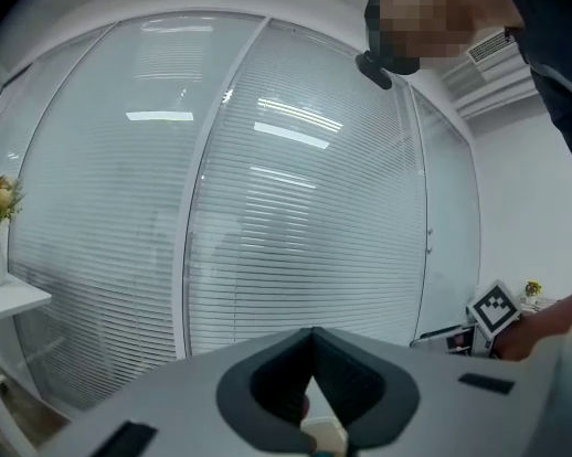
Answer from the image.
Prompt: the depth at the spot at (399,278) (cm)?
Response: About 62.1cm.

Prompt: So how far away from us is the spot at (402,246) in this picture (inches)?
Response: Approximately 25.1in.

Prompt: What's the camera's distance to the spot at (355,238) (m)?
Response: Somewhere near 0.586m.

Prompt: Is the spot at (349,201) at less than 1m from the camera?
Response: yes

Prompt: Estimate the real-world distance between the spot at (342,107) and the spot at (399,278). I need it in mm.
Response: Roughly 795mm.

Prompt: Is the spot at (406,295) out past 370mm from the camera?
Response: yes

